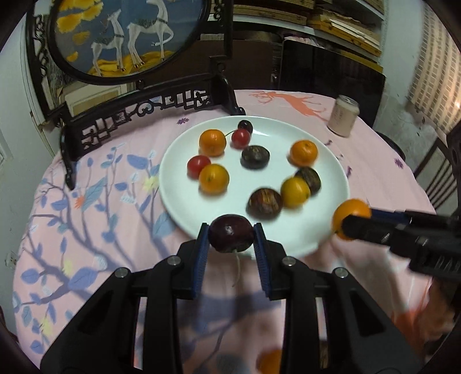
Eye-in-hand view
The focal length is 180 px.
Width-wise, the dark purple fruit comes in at 29mm.
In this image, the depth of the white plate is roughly 237mm.
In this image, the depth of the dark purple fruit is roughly 104mm.
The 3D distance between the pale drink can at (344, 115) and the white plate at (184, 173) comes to 360mm.
